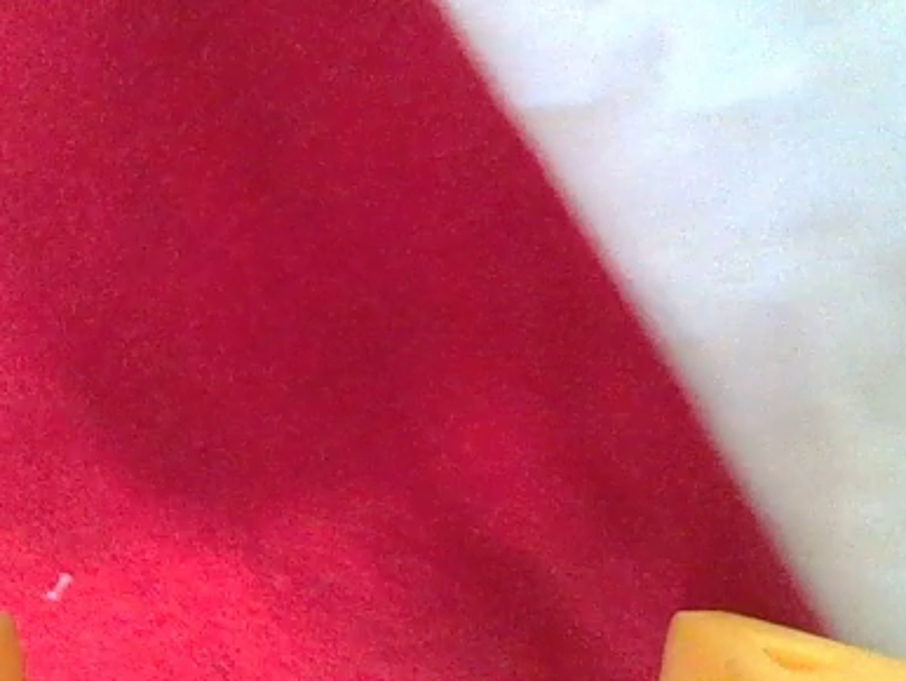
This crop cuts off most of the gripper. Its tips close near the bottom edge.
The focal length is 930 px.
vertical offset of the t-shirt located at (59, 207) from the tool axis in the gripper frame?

up 0.034 m

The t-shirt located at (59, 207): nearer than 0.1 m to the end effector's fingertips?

yep

